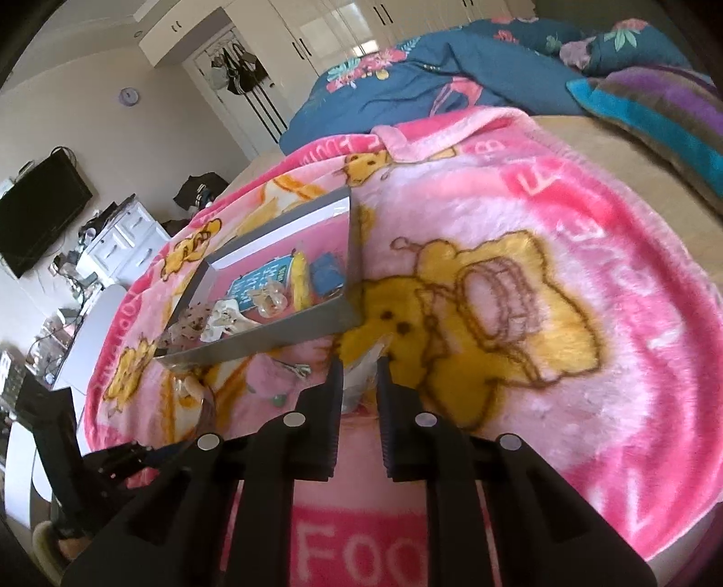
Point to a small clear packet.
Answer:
(363, 378)

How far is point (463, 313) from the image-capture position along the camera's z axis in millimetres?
196

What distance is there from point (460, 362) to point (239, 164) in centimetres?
359.5

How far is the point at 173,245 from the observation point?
0.70m

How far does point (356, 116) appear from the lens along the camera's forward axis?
1.644 feet

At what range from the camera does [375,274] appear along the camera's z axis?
0.28 meters

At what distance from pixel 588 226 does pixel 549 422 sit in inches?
7.52

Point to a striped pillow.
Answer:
(656, 108)

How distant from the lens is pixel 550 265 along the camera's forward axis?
0.602 feet

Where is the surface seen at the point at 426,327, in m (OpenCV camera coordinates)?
(0.049, 0.025, 0.206)

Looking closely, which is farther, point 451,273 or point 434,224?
point 434,224

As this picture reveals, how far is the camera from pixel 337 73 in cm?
55.6

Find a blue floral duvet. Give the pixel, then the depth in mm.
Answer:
(429, 76), 450 mm

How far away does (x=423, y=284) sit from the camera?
0.782ft

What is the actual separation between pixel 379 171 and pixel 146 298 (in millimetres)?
644

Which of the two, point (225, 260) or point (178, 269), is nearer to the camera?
point (225, 260)

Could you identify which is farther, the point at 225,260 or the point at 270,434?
the point at 225,260

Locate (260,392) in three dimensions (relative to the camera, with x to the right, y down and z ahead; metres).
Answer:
(-0.091, 0.089, 0.228)

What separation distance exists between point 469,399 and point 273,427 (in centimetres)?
12.5

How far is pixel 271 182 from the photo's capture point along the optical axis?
608mm
